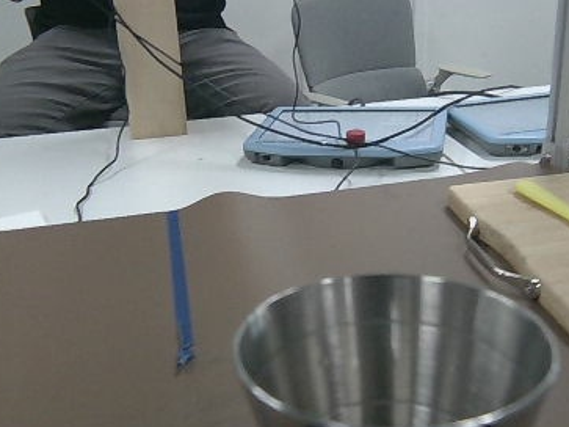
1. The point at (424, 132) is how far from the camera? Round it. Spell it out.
One hundred eight centimetres
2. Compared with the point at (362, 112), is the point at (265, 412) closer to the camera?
Yes
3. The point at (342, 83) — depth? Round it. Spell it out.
Two hundred fourteen centimetres
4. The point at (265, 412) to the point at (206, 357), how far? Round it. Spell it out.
Twenty-six centimetres
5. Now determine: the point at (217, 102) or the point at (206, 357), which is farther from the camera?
The point at (217, 102)
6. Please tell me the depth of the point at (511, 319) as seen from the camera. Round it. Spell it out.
Twenty-two centimetres
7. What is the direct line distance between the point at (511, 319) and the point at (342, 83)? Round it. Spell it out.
One hundred ninety-seven centimetres
